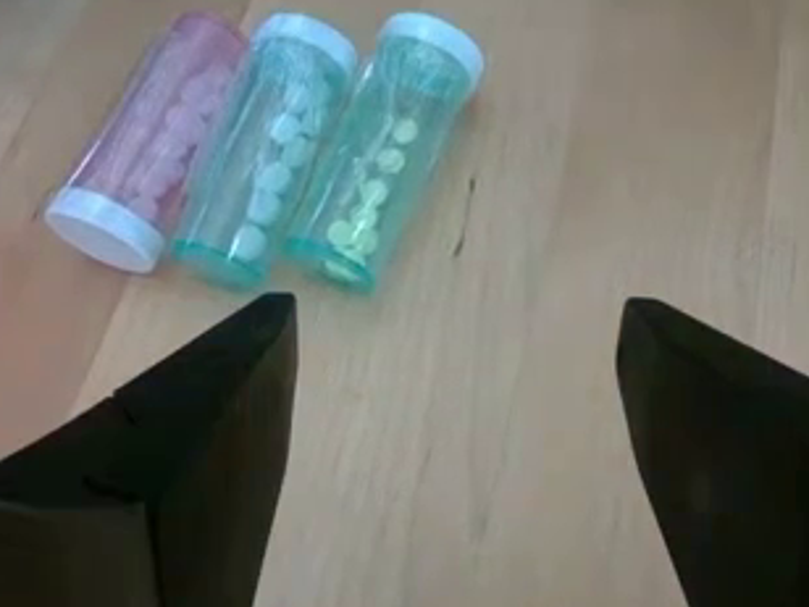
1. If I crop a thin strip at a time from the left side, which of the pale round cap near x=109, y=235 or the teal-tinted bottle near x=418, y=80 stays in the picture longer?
The teal-tinted bottle
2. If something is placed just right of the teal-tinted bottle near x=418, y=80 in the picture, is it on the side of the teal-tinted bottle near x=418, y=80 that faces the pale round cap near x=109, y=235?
No
